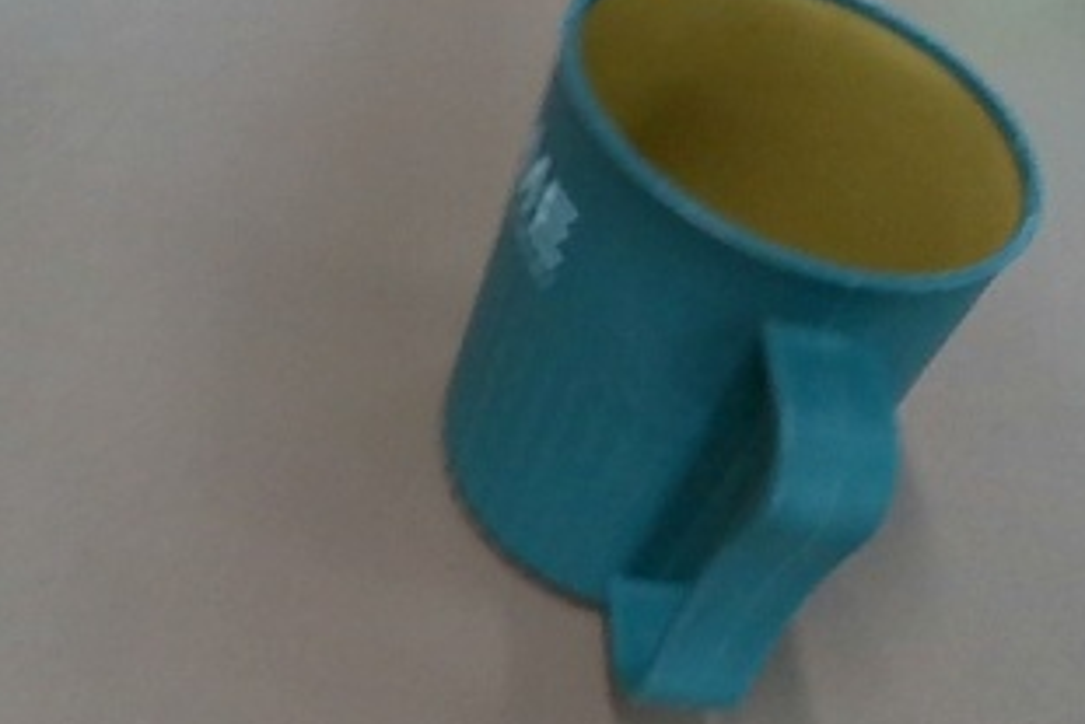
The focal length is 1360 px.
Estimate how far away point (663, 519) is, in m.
0.228
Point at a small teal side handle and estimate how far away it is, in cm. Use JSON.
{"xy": [691, 641], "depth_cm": 21.5}
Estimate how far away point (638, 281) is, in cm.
20.6
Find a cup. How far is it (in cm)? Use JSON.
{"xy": [775, 194], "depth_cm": 26.4}
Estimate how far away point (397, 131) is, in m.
0.340
